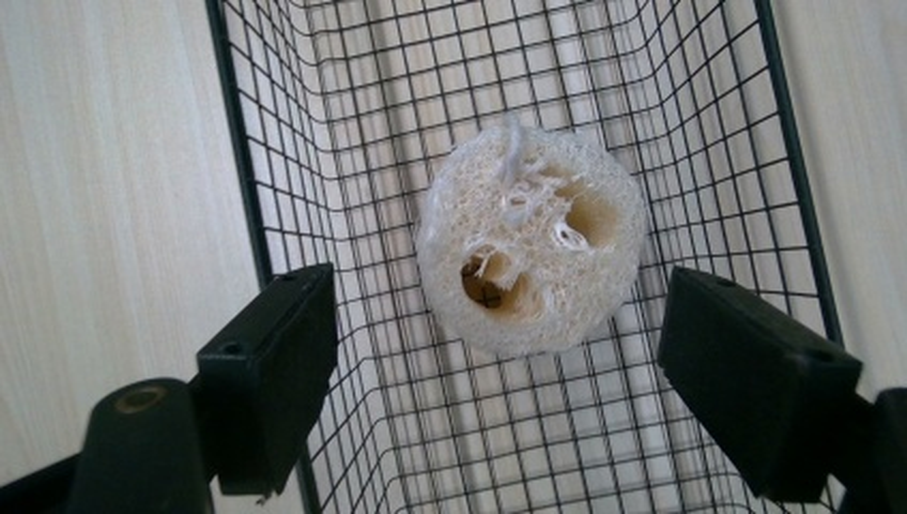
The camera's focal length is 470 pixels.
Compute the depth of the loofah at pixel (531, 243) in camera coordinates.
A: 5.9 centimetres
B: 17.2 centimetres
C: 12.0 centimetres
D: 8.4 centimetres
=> C
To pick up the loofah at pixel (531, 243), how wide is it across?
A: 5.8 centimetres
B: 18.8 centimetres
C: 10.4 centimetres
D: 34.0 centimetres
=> A
